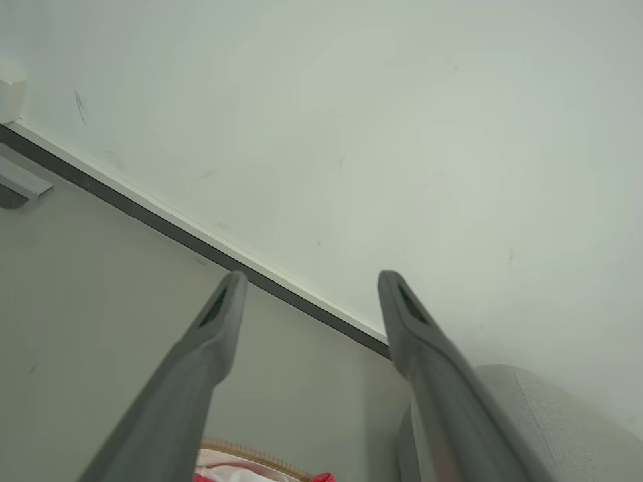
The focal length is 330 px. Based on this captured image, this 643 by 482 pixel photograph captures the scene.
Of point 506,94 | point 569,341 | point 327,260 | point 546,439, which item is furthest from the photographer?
point 569,341

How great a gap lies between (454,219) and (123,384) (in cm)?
67.9

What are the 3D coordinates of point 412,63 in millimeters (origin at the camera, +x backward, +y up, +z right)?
(-552, 291, 150)

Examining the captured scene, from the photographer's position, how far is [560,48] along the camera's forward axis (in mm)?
530

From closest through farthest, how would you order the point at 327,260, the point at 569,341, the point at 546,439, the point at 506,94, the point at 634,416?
the point at 546,439 → the point at 506,94 → the point at 327,260 → the point at 569,341 → the point at 634,416

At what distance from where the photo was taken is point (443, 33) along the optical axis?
52.7cm

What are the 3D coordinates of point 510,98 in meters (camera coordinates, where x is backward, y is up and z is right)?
(-0.573, 0.242, 0.320)

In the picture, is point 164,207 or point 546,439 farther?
point 164,207

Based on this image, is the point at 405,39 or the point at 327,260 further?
the point at 327,260

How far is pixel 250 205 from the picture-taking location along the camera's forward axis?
0.70 m

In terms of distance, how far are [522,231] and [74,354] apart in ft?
2.81

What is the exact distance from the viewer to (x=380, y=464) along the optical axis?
668 mm

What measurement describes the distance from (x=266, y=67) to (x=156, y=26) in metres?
0.19

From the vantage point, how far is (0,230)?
519mm

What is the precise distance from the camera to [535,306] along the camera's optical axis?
80.9cm

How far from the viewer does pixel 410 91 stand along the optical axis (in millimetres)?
574

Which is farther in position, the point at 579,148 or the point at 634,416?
the point at 634,416

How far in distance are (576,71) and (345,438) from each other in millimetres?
787

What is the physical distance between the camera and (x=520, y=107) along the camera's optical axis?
1.901ft

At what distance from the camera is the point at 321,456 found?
59.9 cm

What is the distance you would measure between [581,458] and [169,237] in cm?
85.6

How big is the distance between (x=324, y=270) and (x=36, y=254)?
56.6cm

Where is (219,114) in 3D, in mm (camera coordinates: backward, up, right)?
(-606, 235, -190)
